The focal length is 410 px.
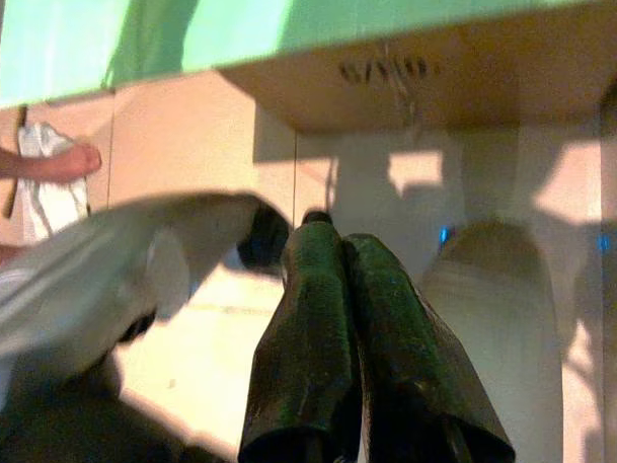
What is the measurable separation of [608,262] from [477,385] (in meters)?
0.614

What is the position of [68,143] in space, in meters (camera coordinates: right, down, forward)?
(-0.591, -0.217, 1.000)

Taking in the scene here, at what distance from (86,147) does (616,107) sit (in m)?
1.036

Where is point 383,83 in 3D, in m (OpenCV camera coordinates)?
(0.092, -0.182, 0.500)

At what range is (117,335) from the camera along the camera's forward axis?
0.266 metres

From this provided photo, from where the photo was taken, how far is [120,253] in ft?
0.888

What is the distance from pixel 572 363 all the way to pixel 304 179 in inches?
19.44

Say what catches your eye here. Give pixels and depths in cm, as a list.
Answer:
- white cloth [45,203]: 100.9 cm

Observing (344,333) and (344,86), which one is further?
(344,86)

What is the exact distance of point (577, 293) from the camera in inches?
22.25

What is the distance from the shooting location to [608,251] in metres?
0.546

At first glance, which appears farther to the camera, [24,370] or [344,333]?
[24,370]

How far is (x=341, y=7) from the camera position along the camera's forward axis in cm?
22.9

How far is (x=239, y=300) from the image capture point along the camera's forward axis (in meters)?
0.797

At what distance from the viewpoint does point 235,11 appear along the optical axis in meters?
0.263

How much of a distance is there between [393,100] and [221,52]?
1.102 feet

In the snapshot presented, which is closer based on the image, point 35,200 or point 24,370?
point 24,370

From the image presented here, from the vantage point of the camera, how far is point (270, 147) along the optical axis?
76.5 cm
